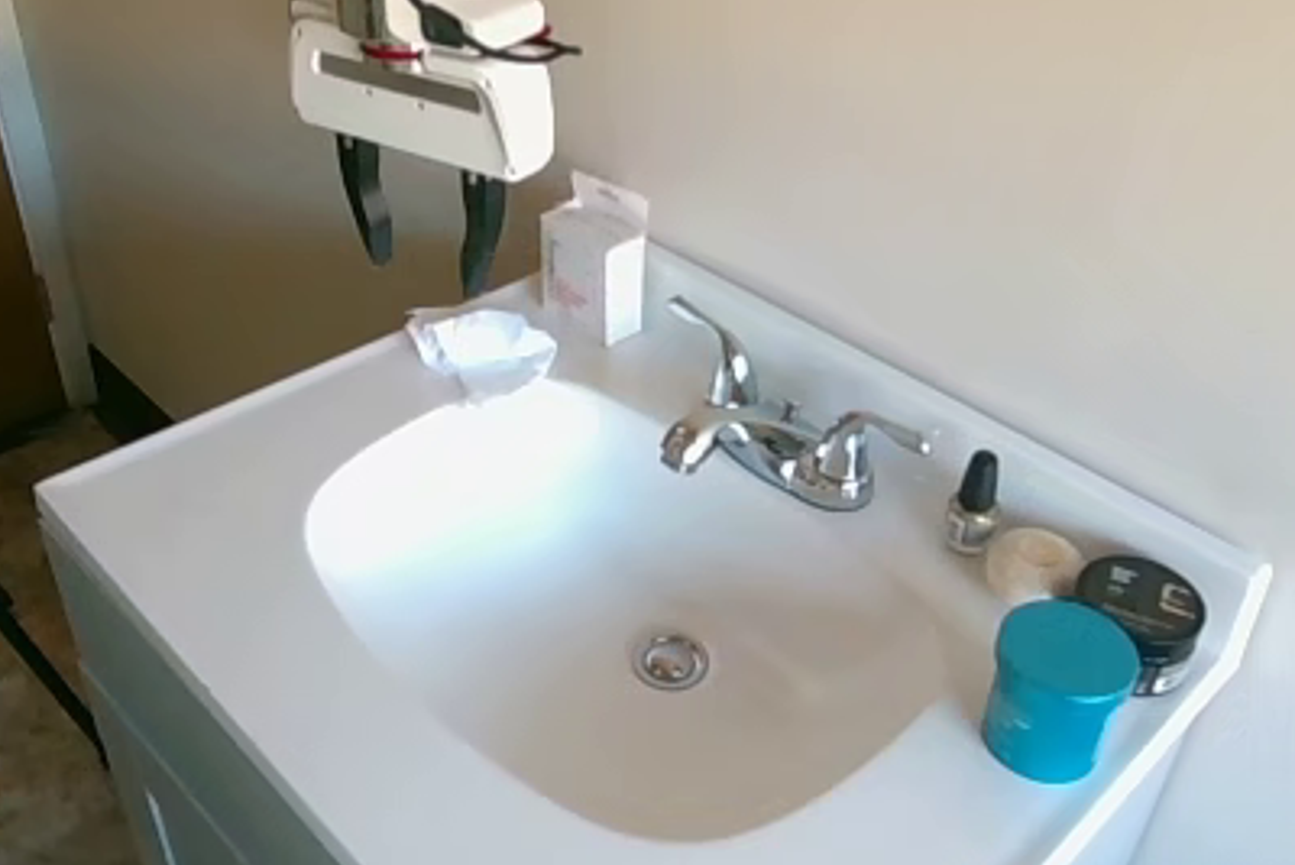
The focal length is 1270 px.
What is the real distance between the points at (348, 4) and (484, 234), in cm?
16.5
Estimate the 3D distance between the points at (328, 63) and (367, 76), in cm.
3.6
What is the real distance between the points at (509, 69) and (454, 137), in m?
0.062
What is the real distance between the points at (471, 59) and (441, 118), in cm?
6.2
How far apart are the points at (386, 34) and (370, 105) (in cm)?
7.6
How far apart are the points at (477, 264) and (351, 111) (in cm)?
12.9
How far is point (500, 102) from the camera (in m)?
0.743
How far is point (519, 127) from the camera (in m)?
0.757
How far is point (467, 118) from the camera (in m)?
0.771
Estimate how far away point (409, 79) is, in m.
0.790
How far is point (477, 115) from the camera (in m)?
0.765
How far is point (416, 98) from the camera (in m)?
0.791
